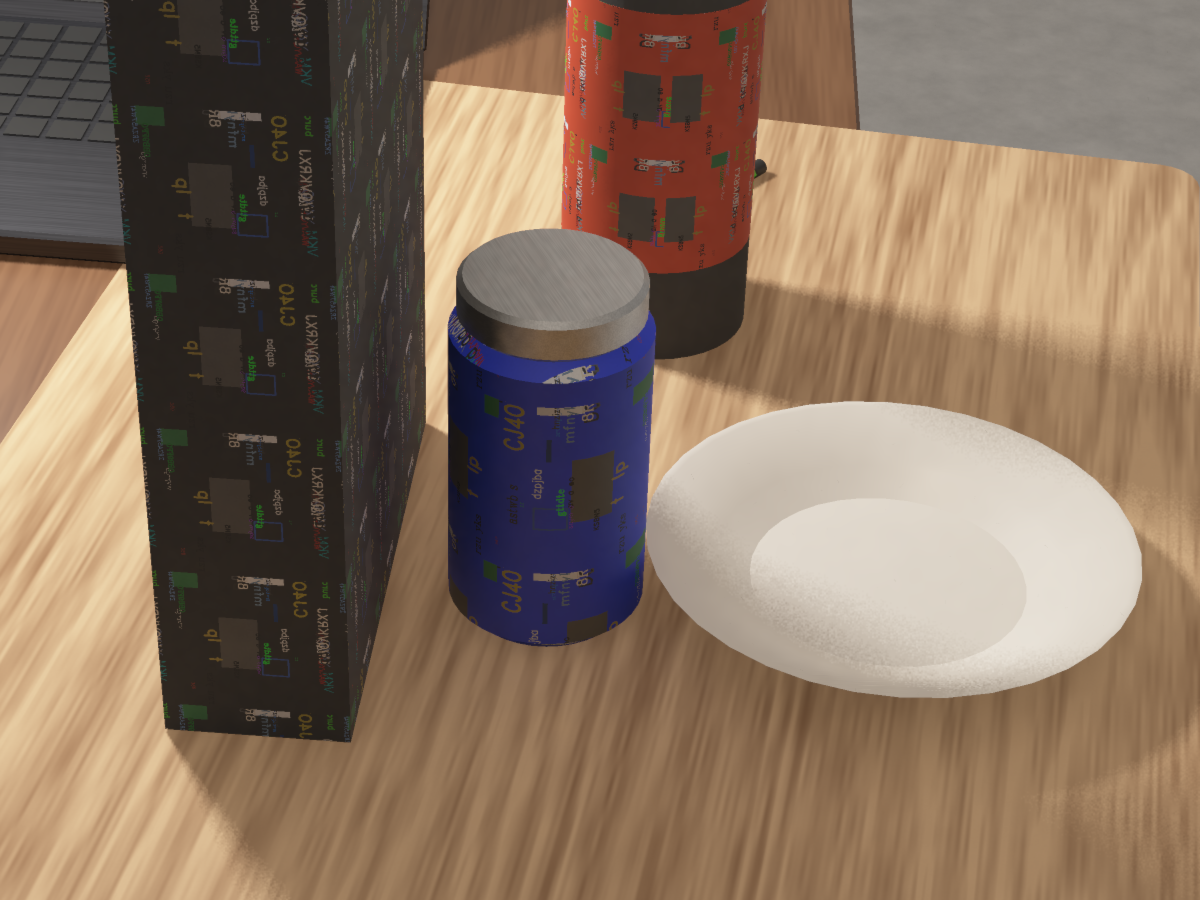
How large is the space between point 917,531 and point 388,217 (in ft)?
0.76

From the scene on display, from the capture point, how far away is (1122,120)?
3.25 meters

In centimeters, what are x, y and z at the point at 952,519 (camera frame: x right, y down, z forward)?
(12.9, 2.5, 94.5)

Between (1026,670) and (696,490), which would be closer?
(1026,670)

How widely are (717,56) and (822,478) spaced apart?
6.37 inches

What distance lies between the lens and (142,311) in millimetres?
751

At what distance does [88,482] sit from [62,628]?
0.09m

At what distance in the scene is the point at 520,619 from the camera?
0.87 m

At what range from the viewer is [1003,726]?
857 mm

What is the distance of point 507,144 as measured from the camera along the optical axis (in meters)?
1.18

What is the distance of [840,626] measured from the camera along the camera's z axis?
2.924 feet

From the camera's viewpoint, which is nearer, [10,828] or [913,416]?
[10,828]

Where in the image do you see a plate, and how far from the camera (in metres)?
(894, 549), 0.929 metres

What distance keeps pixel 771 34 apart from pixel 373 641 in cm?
51.5

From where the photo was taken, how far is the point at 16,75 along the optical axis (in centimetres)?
119.5

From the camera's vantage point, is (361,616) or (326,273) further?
(361,616)

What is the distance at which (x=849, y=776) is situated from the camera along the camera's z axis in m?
0.83

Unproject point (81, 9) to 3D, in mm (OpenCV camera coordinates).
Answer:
(-249, -212, 1245)
